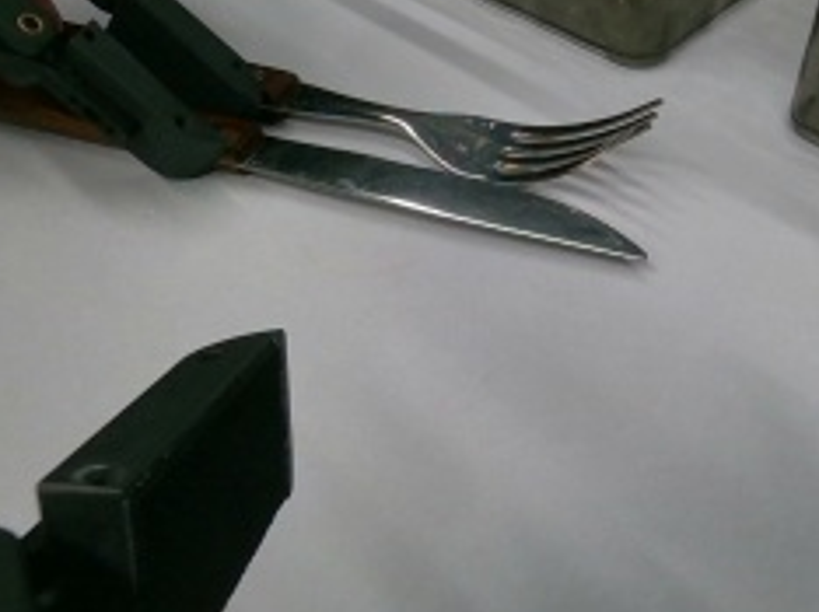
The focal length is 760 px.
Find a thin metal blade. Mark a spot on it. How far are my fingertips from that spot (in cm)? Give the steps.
Where the fingertips would meet: at (563, 359), depth: about 11.2 cm
Thin metal blade: at (484, 204), depth: about 18.8 cm
Ahead = object depth - fingertip depth = 18.8 - 11.2 = 7.6 cm
Right of the fingertips: about -1.3 cm
Down from the fingertips: about -3.4 cm
Distance = sqrt(ahead^2 + right^2 + down^2) = sqrt(7.6^2 + (-1.3)^2 + (-3.4)^2) = 8.4 cm
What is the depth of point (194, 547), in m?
0.07
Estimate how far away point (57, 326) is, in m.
0.17
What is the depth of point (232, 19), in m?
0.25
